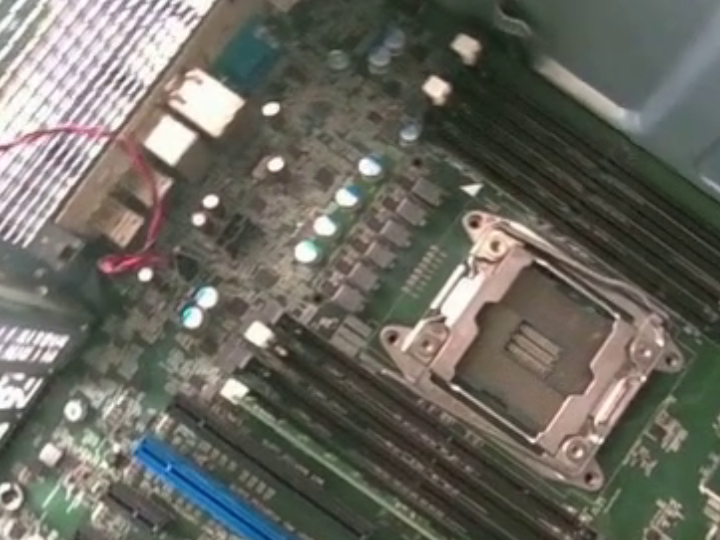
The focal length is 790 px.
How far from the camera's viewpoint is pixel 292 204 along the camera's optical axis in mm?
316

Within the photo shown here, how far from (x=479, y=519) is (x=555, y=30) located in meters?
0.183

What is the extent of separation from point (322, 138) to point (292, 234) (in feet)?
0.131

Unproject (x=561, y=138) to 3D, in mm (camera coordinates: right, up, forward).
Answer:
(80, 52, 311)

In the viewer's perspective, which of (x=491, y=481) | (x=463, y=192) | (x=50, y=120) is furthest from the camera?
(x=463, y=192)

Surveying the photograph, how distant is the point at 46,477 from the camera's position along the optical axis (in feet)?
1.009

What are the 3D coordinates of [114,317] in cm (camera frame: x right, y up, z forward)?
(-9.4, -1.9, 31.5)

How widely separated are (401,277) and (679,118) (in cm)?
11.8

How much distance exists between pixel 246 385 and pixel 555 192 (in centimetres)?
14.0

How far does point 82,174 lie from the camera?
28.6 centimetres

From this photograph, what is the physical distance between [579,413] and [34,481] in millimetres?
209

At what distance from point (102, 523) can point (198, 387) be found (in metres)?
0.063

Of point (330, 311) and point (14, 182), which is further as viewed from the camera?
point (330, 311)

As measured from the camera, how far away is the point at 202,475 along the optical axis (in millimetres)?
295

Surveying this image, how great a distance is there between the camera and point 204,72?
29.6cm

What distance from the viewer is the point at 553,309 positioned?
0.980 feet

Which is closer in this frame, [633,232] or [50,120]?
[50,120]

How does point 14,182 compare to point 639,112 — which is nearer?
point 14,182

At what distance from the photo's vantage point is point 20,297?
0.865ft

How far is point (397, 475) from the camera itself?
0.958 feet

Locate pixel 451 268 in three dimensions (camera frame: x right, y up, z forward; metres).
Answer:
(0.036, 0.001, 0.307)

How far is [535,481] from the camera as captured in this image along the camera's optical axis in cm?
29.1

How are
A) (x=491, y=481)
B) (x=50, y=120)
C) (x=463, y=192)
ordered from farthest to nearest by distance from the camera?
(x=463, y=192) > (x=491, y=481) > (x=50, y=120)
